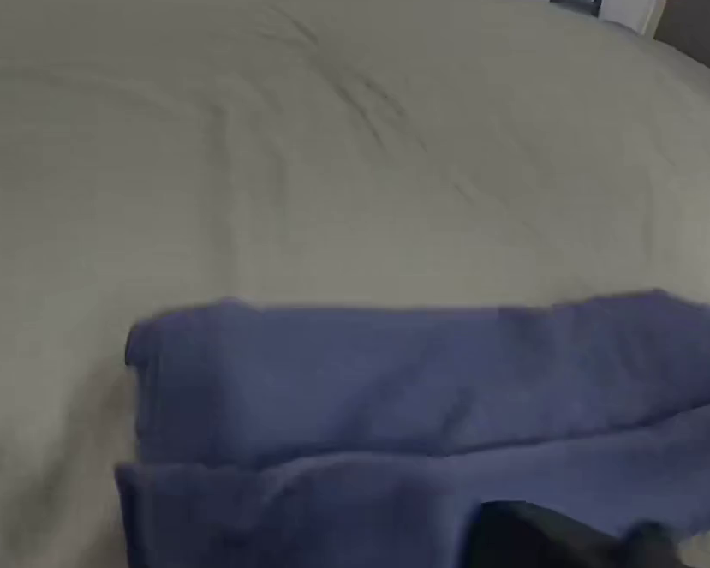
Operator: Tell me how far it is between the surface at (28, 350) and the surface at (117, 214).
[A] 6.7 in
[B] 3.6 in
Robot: B
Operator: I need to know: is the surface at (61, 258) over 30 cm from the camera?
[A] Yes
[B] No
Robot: B
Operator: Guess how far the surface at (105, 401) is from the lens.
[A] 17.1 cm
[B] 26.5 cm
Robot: A
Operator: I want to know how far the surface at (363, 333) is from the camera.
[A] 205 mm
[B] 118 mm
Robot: A
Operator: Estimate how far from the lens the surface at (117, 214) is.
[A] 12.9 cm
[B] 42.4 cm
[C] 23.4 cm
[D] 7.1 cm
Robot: C
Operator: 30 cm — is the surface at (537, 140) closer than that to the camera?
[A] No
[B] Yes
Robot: A
